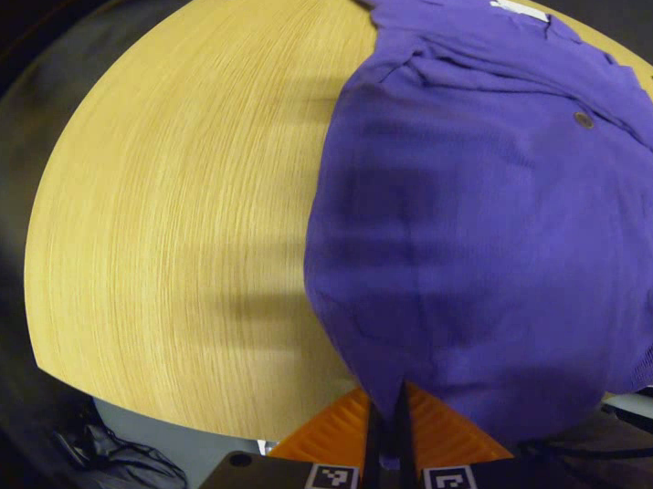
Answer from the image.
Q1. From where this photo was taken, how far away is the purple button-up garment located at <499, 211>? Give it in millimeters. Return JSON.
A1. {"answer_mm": 158}

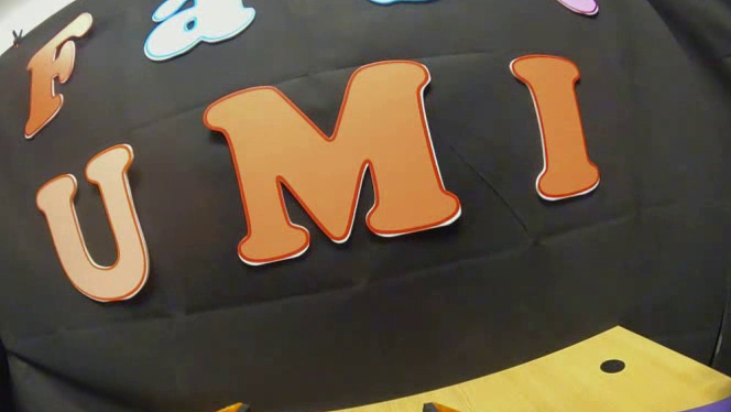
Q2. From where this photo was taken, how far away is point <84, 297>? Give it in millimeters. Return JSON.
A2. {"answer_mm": 566}

